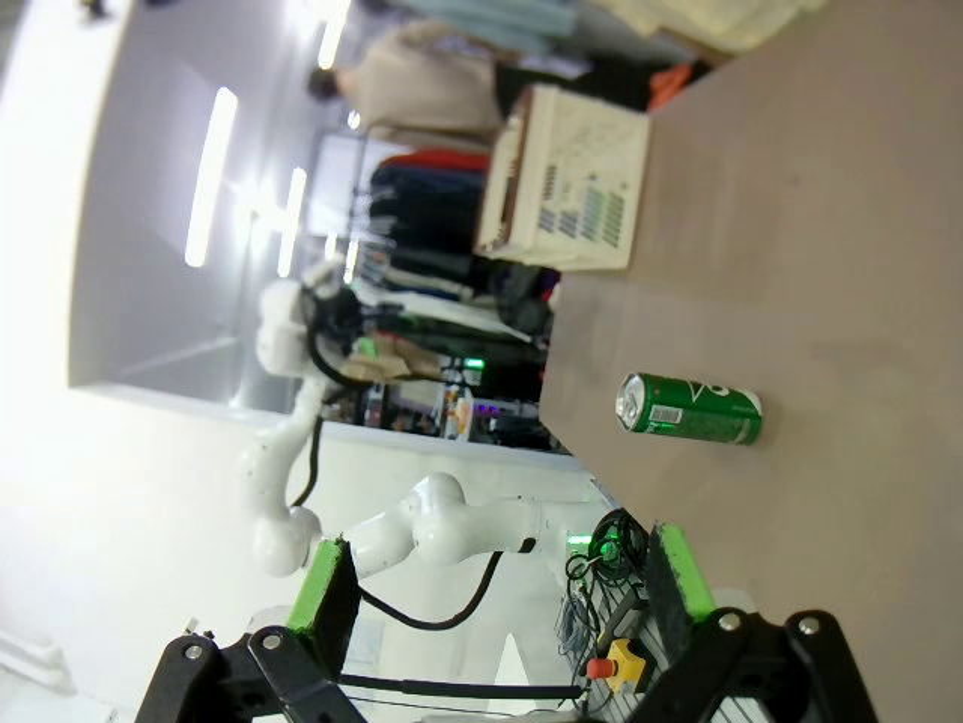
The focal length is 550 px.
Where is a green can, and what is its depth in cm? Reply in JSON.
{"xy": [653, 405], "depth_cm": 43.1}
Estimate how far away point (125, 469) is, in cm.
169.9
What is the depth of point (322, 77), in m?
2.308
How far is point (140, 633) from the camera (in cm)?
172.7
